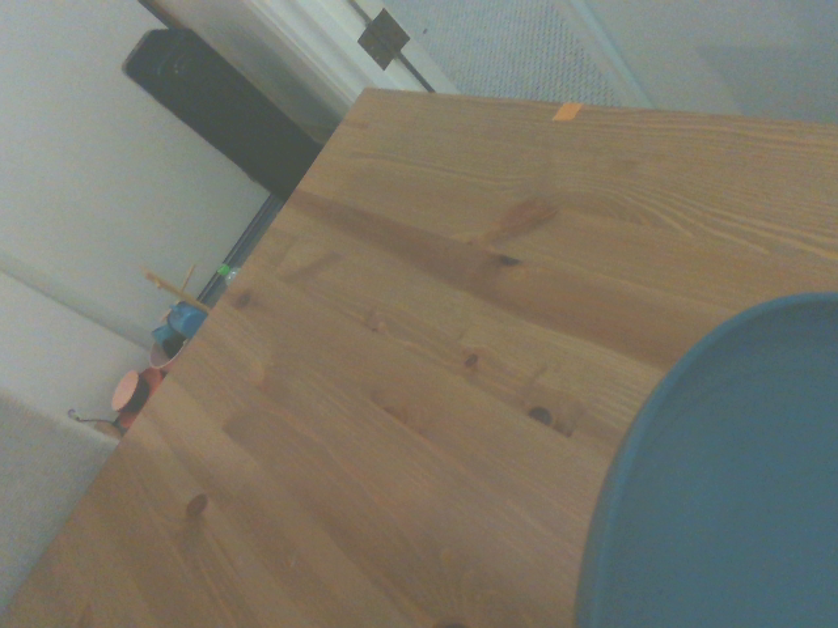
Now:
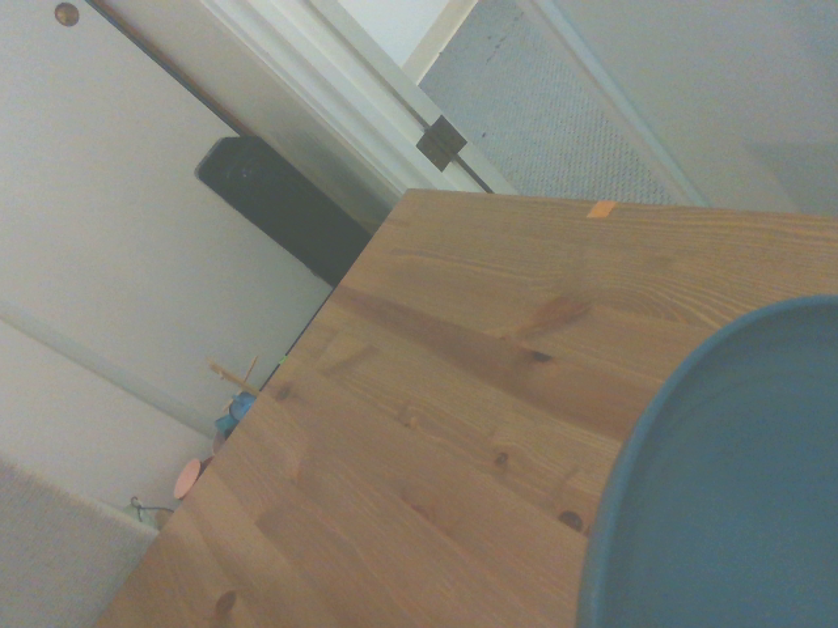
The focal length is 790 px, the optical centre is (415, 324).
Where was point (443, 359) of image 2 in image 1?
[408, 264]
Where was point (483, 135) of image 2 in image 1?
[424, 31]
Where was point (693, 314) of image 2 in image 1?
[659, 217]
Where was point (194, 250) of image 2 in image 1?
[124, 153]
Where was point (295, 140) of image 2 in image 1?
[228, 34]
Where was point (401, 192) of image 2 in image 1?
[345, 92]
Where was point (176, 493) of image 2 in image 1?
[114, 405]
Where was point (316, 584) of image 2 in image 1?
[289, 483]
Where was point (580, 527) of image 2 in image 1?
[549, 422]
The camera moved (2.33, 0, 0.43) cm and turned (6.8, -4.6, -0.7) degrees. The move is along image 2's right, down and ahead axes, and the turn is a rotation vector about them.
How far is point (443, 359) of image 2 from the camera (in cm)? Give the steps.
Same point in image 1: (408, 264)
Lens distortion: small
Without the rotation = (408, 264) rotated by (-6.8, 4.6, 0.7) degrees = (472, 358)
Disparity in x = 472 - 443 = 29 px
Pixels from centre = 472 - 415 = 57 px
Depth = (focal length * move right - pixels from centre * move ahead) / disparity = (790 * 2.33 - 57 * 0.43) / 29 = (1840.7 - 24.51) / 29 = 1816.19 / 29 = 62.6 cm
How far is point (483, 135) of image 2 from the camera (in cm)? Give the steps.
Same point in image 1: (424, 31)
Lens distortion: small
Without the rotation = (424, 31) rotated by (-6.8, 4.6, 0.7) degrees = (489, 133)
Disparity in x = 489 - 483 = 6 px, too small to triangulate
Depth ~ 261.1 cm
